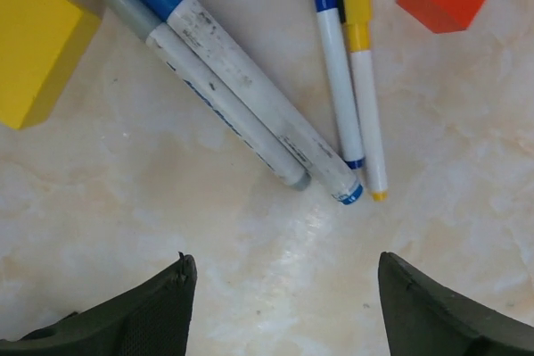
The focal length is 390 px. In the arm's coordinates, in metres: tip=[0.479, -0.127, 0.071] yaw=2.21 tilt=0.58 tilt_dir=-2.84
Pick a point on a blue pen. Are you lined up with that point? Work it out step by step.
Blue pen: at (184, 15)
Where the gripper would land: (268, 217)
Gap right in the image ≈ -0.034 m
Gap up in the image ≈ 0.091 m
Image right, in the arm's axes = (cos(yaw), sin(yaw)) = (cos(2.21), sin(2.21)) = (-0.597, 0.803)
Image up, in the arm's axes = (-sin(yaw), cos(yaw)) = (-0.803, -0.597)
Move = gap right * image right + gap up * image up = -0.034 * (-0.597, 0.803) + 0.091 * (-0.803, -0.597) = (-0.053, -0.082) m
New position = tip + move = (0.479, -0.127) + (-0.053, -0.082) = (0.426, -0.209) m
Distance to move = sqrt((-0.053)^2 + (-0.082)^2) = 0.098 m
Lined up (within 0.02 m)? 0.098 >= 0.02, so no
